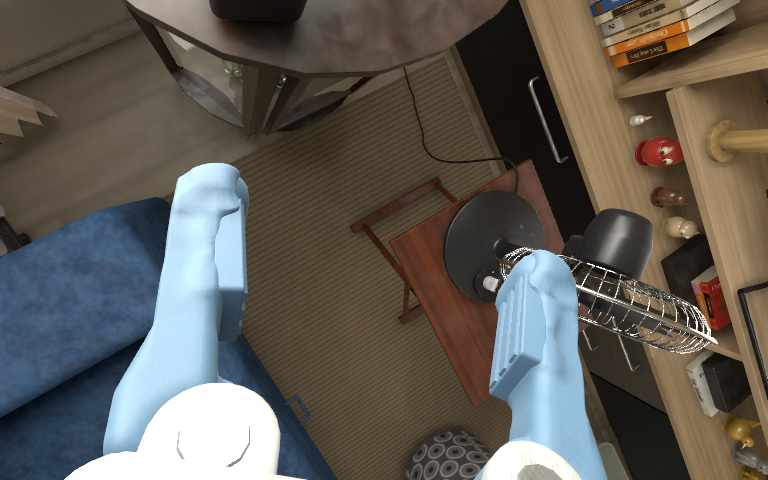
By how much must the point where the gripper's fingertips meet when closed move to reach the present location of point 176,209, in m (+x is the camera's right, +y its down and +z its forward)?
(-0.044, -0.006, -0.028)

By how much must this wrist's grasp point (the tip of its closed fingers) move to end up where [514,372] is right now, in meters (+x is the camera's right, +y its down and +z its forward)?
(0.029, 0.029, -0.027)

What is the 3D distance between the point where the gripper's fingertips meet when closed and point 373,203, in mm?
1403

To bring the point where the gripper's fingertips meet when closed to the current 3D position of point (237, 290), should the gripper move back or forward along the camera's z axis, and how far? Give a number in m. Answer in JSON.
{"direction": "back", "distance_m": 0.040}

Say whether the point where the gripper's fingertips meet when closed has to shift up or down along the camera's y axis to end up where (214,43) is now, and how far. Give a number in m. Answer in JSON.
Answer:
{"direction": "up", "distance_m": 0.177}

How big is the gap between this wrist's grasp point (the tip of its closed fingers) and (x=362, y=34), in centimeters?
37.5

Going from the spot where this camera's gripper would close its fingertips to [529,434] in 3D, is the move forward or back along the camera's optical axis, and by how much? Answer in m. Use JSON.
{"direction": "back", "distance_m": 0.041}

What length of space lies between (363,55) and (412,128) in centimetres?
111.0

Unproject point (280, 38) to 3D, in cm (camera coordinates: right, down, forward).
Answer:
(-9.7, -18.9, 41.6)

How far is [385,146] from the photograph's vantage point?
1.506m

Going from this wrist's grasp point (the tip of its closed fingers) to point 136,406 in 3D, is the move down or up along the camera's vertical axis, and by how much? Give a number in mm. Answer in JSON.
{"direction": "down", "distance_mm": 23}

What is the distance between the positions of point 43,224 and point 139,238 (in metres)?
0.667

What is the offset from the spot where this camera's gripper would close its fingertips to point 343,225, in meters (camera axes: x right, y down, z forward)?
(-0.137, -0.049, 1.375)

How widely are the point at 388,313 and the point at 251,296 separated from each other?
18.85 inches

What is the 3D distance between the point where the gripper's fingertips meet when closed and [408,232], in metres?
0.866

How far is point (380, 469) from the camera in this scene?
1667 millimetres

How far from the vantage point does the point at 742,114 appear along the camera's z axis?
1090 mm

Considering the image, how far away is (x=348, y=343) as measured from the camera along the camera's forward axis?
5.120ft

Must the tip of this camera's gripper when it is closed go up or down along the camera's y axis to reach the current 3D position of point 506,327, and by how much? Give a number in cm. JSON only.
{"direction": "down", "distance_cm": 2.2}

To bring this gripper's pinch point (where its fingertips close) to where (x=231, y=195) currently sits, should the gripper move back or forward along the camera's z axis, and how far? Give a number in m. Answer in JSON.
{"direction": "back", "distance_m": 0.022}
